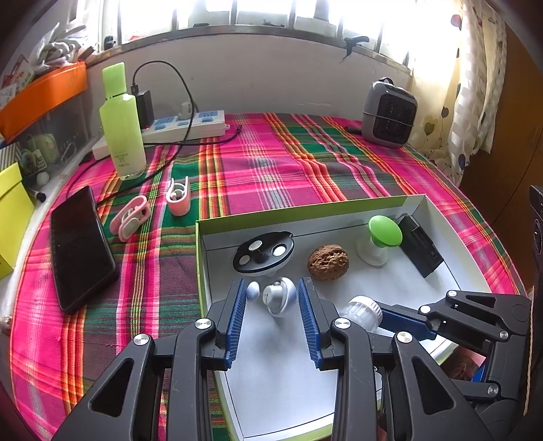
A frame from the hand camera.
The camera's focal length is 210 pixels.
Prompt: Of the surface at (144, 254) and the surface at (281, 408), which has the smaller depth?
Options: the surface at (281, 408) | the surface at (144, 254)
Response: the surface at (281, 408)

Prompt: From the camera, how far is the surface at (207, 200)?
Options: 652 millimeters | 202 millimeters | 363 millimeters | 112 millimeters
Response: 202 millimeters

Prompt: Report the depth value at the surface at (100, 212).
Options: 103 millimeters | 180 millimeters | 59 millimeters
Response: 180 millimeters

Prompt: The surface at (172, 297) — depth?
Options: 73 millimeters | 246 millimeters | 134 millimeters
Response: 134 millimeters

